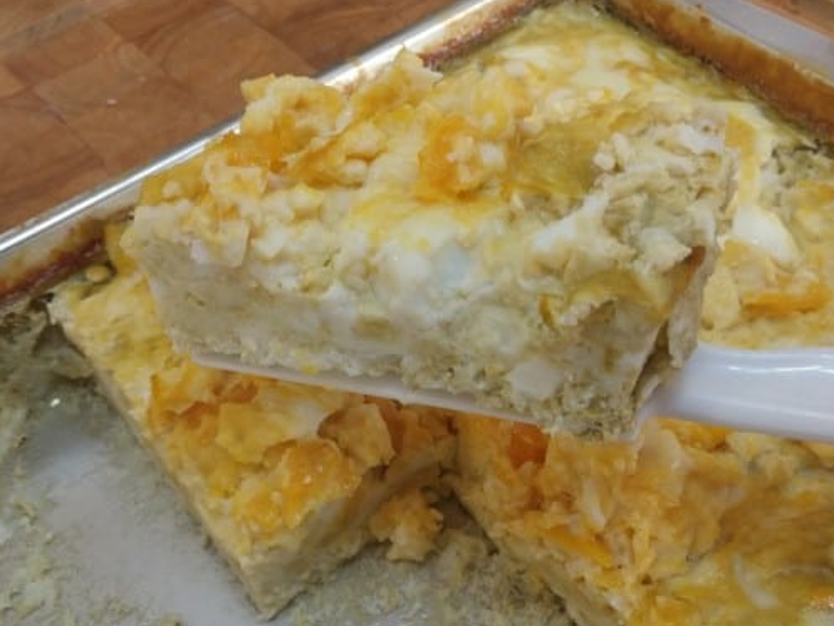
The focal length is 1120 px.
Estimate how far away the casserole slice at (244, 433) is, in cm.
28.4
